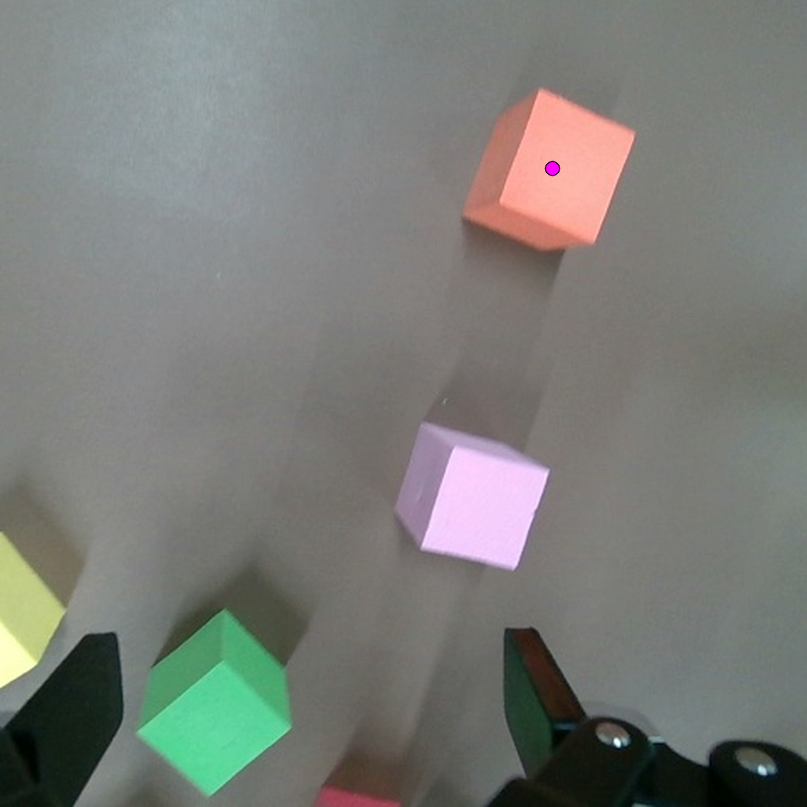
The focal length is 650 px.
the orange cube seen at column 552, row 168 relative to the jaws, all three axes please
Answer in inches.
right by 4.6 in, up by 6.4 in and forward by 7.6 in

